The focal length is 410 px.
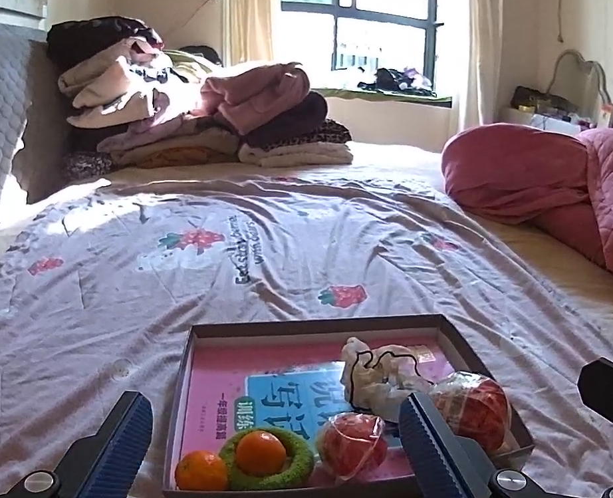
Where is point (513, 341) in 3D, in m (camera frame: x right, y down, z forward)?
(0.273, 0.114, 0.480)

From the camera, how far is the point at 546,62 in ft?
9.16

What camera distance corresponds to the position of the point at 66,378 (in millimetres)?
366

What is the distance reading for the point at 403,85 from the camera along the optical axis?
3.04 meters

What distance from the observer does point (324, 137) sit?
4.541 ft

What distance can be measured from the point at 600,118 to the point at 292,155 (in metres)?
2.47

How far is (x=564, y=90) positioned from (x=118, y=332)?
12.106 ft

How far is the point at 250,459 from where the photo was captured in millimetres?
277

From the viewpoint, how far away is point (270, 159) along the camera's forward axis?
1289 millimetres

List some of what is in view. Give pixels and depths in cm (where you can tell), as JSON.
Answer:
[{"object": "bed", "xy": [353, 259], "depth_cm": 67.7}, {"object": "crumpled cloth", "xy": [379, 372], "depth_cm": 36.0}, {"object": "green ring", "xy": [266, 462]}]

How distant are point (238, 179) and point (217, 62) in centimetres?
182.0

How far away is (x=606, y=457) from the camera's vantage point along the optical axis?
0.29 m

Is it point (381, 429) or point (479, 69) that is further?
point (479, 69)

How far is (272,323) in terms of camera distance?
45.8cm

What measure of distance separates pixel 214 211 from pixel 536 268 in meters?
0.66

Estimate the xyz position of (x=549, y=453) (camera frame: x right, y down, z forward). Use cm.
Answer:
(23.6, 18.5, 30.4)

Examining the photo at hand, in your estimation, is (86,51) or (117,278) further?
(86,51)

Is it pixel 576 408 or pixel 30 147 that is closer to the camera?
pixel 576 408
